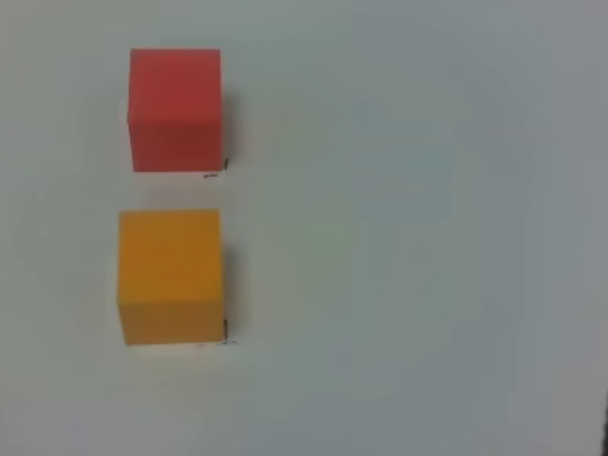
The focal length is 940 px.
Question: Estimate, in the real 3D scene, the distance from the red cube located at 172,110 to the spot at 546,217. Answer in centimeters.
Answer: about 17.7 cm

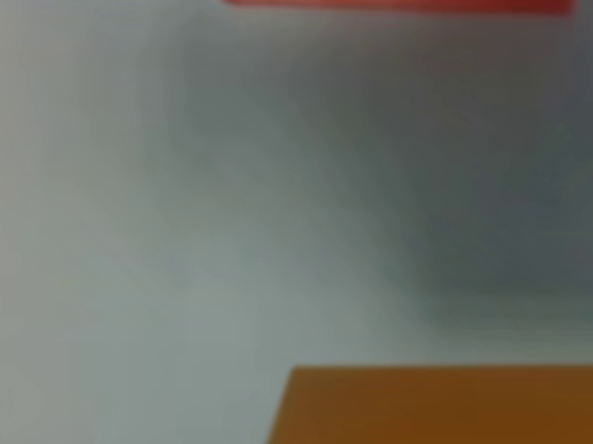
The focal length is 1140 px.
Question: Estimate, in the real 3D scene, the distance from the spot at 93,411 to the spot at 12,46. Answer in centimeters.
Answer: about 6.6 cm

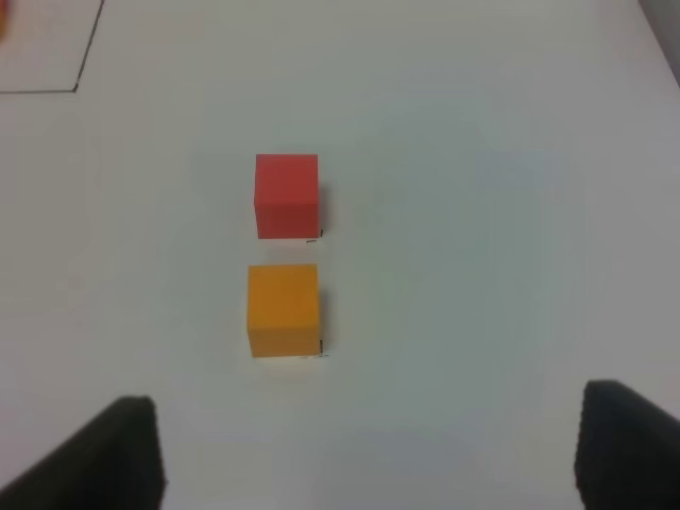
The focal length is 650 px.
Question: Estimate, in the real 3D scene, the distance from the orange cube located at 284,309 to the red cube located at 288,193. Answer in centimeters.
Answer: about 8.5 cm

